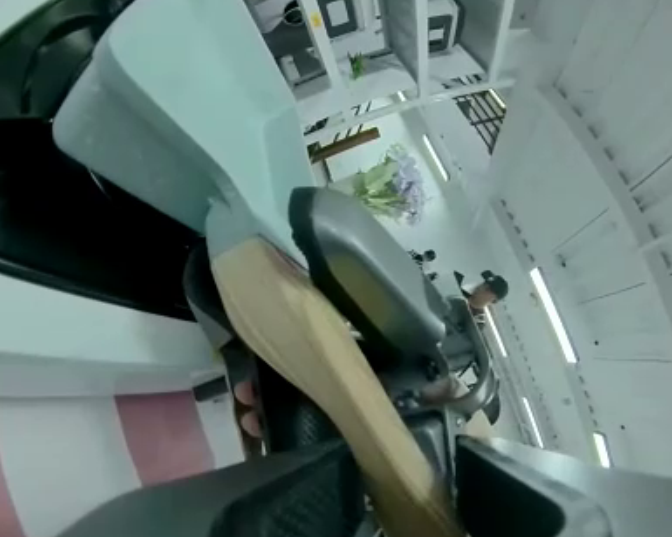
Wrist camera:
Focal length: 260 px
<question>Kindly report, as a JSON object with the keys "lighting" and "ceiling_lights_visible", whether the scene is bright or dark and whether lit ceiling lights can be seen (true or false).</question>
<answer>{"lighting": "bright", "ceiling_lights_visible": true}</answer>
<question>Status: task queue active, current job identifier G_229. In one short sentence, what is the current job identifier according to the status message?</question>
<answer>The current job identifier is G_229.</answer>
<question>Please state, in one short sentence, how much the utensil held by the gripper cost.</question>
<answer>The price of the utensil cannot be determined from the photo.</answer>
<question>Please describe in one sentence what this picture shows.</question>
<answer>A gripper holds a utensil with a wooden handle and a broad pale blue-green head, in a white-walled indoor space with flowers and a person wearing a dark cap in the background.</answer>
<question>Please estimate how far the handle at <362, 426> lies from pixel <590, 248>. Measure in feet.</question>
<answer>Approx. 10.1 ft.</answer>
